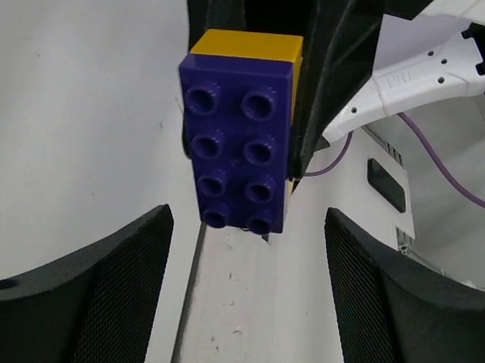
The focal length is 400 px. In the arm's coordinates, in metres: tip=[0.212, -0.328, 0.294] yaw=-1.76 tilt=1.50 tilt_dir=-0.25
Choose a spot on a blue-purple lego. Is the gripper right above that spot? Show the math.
Blue-purple lego: at (237, 99)
Spot straight below the gripper: (20, 325)
Error right in the picture ≈ -0.040 m, ignoring height (the point only appears right of the landing spot because of the viewpoint)
Error up in the picture ≈ 0.005 m
Picture right, in the arm's axes = (cos(yaw), sin(yaw)) = (cos(-1.76), sin(-1.76)) = (-0.188, -0.982)
Picture up, in the arm's axes = (-sin(yaw), cos(yaw)) = (0.982, -0.188)
Move = error right * picture right + error up * picture up = -0.040 * (-0.188, -0.982) + 0.005 * (0.982, -0.188) = (0.012, 0.038) m
Goal = tip + move = (0.212, -0.328) + (0.012, 0.038) = (0.224, -0.290) m
Length of the move = sqrt(0.012^2 + 0.038^2) = 0.040 m
Lined up (within 0.02 m)? 0.040 >= 0.02, so no
